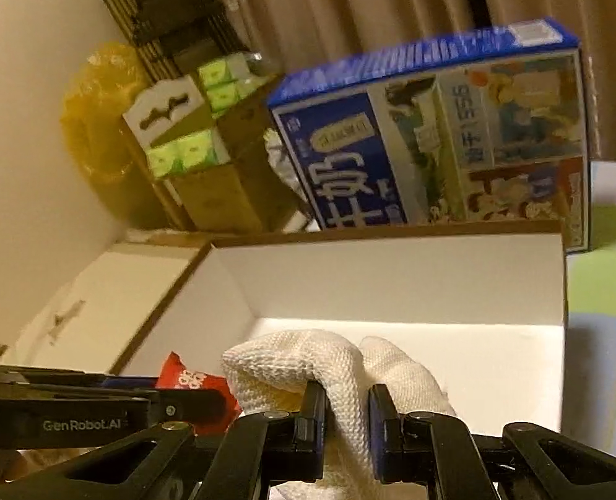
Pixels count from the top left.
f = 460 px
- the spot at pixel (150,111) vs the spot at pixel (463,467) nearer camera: the spot at pixel (463,467)
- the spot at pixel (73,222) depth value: 1.6 m
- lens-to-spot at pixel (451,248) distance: 0.4 m
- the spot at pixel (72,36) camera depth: 1.4 m
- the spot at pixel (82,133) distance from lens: 1.4 m
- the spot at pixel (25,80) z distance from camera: 1.3 m
